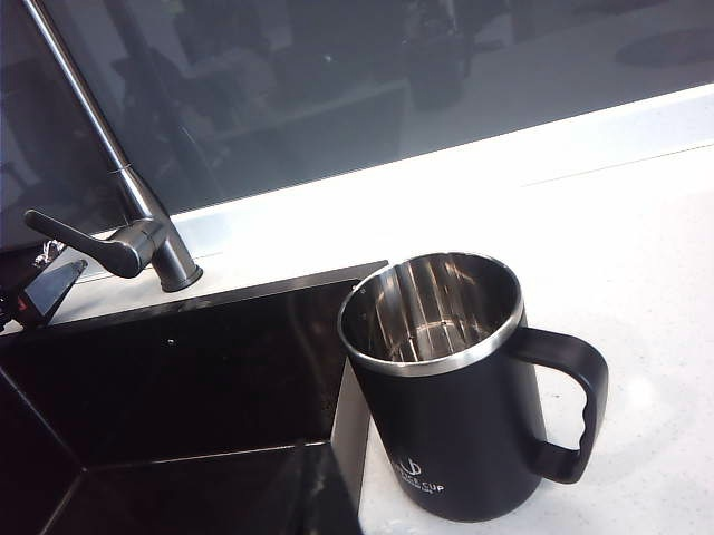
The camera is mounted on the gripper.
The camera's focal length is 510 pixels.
How wide must the gripper open to fit around the mug?
(A) 20.7 centimetres
(B) 44.4 centimetres
(C) 9.6 centimetres
(D) 95.4 centimetres
(C) 9.6 centimetres
